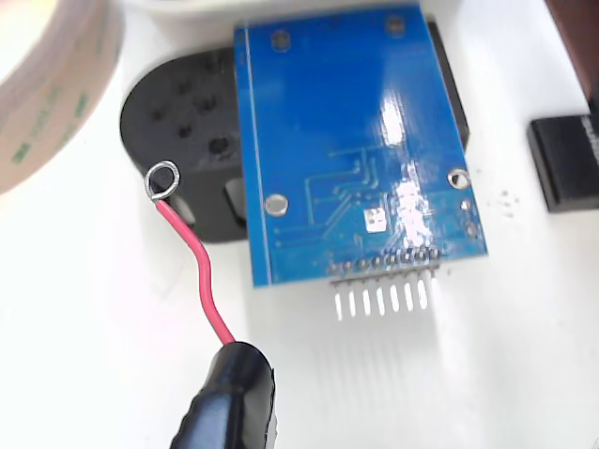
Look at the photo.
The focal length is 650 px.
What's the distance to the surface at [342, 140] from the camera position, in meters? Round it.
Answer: Its depth is about 0.26 m.
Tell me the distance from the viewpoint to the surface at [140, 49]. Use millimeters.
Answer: About 379 mm from the camera.
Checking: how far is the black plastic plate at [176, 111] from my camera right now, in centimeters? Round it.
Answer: The camera is 28 cm from the black plastic plate at [176, 111].
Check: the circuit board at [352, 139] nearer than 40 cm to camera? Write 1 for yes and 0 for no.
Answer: 1
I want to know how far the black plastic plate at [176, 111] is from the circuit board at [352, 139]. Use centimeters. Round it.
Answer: Looks like 8 cm.
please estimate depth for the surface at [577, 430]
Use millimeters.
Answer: Close to 265 mm.
